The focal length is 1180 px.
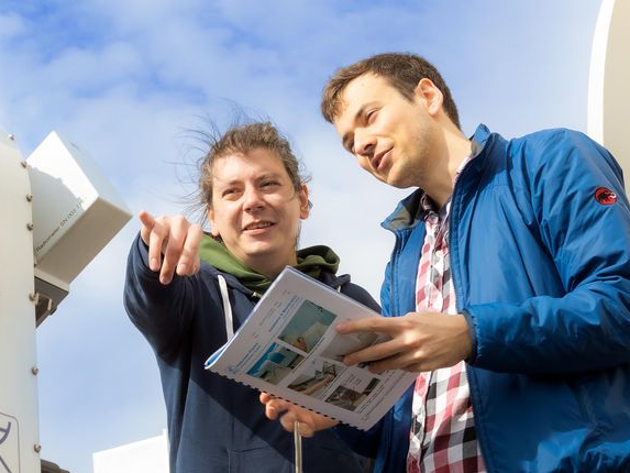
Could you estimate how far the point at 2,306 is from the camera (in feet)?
9.82

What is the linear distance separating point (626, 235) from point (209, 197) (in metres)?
1.62

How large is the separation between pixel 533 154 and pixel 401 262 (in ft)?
1.75

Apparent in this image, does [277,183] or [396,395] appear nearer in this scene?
[396,395]

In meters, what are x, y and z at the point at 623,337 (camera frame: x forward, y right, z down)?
(2.75, 0.72, 0.23)

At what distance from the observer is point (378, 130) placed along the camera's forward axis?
3.49 m

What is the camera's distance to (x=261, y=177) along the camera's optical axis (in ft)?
12.8

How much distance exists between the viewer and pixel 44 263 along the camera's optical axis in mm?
3396

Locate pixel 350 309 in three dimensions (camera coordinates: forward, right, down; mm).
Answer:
(2741, 82, 170)

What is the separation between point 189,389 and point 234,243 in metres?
0.52

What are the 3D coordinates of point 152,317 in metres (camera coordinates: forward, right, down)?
(3.49, -0.48, 0.24)

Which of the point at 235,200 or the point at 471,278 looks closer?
the point at 471,278

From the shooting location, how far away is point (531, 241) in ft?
9.82

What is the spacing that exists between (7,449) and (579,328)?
1380mm

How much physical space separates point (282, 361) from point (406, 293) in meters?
0.61

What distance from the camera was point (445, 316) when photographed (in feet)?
9.11

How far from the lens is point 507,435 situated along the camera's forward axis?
279 cm

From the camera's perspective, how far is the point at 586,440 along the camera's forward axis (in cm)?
268

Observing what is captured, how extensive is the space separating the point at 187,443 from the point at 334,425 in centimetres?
52

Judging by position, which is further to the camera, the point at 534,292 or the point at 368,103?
the point at 368,103

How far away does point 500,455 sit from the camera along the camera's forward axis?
2.77 m
